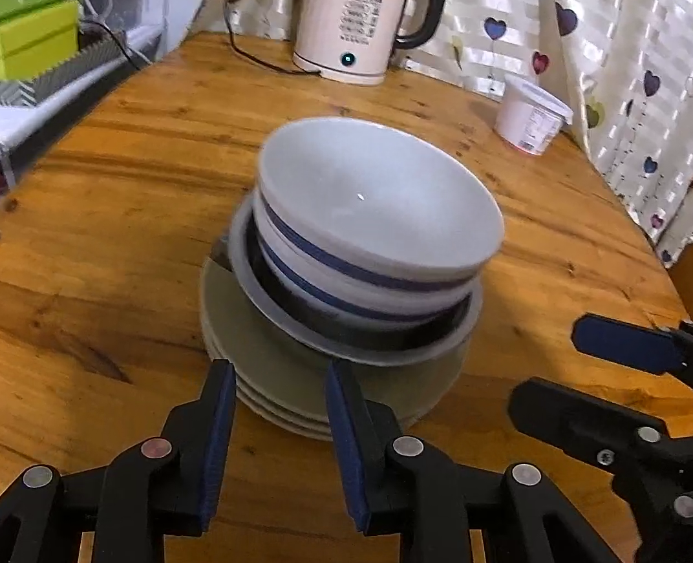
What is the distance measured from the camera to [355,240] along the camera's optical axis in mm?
130

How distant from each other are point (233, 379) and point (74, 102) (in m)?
0.493

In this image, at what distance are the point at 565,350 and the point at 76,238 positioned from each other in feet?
1.214

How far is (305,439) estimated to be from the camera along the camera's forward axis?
0.185 metres

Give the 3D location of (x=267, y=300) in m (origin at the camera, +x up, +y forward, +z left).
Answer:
(-0.007, 0.154, 0.031)

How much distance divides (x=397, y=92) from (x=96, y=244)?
48.3cm

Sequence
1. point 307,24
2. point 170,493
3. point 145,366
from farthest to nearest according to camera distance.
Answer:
point 307,24 → point 145,366 → point 170,493

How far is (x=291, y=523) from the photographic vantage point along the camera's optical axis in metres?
0.156

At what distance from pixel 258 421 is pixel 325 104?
0.385m

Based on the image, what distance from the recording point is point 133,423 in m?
0.162

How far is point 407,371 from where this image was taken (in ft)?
0.608

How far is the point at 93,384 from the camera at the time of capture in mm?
167

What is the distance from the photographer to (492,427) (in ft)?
0.714

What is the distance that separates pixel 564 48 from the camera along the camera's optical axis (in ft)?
1.867

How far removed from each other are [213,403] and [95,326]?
14.0 centimetres

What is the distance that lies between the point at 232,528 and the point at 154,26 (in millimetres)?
793

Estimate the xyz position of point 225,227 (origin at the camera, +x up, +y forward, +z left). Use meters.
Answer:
(0.037, 0.264, 0.083)

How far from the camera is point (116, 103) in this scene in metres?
0.345

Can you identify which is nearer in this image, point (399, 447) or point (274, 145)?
point (399, 447)

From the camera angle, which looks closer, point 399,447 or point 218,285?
point 399,447

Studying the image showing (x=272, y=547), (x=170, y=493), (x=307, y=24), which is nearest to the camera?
(x=170, y=493)

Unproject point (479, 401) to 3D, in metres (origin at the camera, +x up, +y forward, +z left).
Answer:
(-0.073, 0.228, -0.084)
